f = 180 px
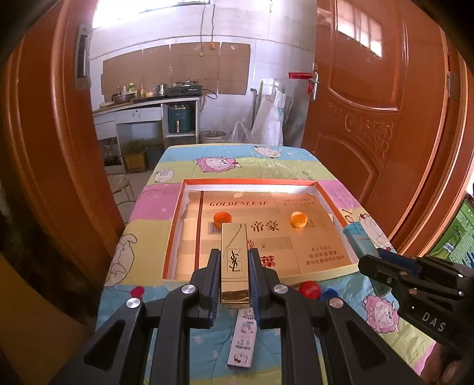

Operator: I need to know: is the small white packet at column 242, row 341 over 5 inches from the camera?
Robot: yes
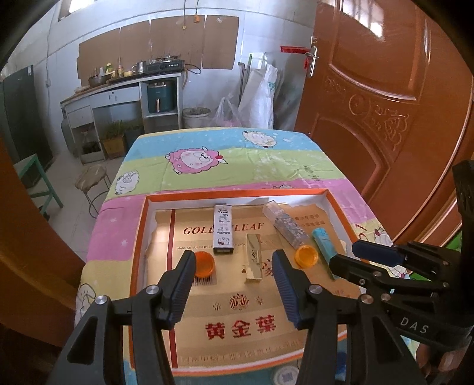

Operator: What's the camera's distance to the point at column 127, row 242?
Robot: roughly 8.7 inches
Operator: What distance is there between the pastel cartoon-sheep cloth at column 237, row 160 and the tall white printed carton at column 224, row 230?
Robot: roughly 7.8 inches
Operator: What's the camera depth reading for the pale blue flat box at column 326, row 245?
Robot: roughly 9.0 inches
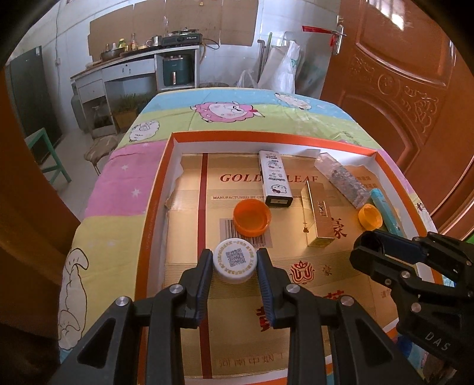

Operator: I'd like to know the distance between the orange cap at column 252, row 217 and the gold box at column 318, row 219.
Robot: roughly 2.1 inches
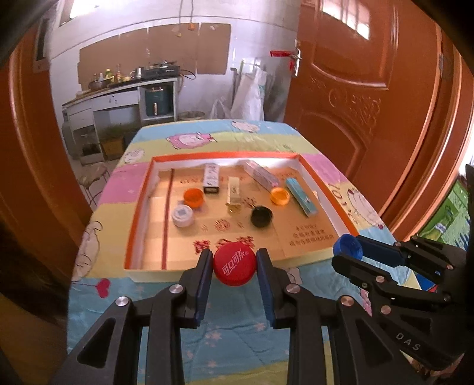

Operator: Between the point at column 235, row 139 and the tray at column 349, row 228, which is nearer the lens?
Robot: the tray at column 349, row 228
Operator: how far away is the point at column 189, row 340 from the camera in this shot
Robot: roughly 5.4 inches
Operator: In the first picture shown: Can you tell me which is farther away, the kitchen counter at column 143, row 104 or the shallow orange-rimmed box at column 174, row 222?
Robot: the kitchen counter
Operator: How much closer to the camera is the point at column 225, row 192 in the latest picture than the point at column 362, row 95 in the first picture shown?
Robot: 9.1 inches
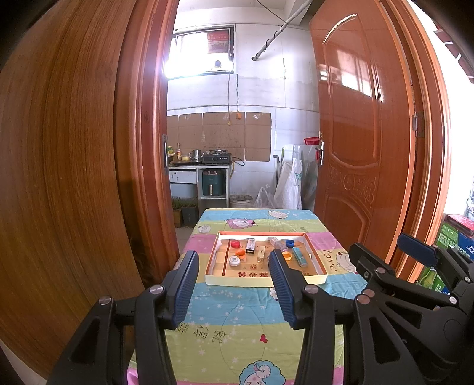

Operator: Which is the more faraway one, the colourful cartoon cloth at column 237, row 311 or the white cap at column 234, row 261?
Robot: the white cap
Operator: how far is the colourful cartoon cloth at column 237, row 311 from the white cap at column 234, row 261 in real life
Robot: roughly 6.4 inches
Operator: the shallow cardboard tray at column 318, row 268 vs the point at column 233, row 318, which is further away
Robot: the shallow cardboard tray at column 318, row 268
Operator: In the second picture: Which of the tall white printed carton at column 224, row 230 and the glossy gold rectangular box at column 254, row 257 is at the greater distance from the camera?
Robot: the tall white printed carton
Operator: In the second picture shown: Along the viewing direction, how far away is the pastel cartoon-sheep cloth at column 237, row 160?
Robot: roughly 15.0 inches
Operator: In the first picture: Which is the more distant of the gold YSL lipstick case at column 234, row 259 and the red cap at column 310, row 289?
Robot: the red cap
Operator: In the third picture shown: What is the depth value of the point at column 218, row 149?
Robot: roughly 8.1 inches
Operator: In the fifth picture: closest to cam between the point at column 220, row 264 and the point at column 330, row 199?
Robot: the point at column 220, row 264
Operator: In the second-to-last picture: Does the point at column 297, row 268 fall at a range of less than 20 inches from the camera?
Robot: yes
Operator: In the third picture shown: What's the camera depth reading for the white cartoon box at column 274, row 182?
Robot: roughly 6.5 inches
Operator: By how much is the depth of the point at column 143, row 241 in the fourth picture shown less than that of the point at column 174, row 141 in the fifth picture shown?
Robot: 81.1 inches
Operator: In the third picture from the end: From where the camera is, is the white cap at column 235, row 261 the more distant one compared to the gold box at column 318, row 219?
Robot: no
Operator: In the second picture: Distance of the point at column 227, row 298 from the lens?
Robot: roughly 7.3 inches
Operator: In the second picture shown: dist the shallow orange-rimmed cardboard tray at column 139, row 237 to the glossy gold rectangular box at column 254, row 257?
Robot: roughly 5.6 inches
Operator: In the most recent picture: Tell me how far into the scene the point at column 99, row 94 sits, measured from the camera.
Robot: roughly 6.7 inches
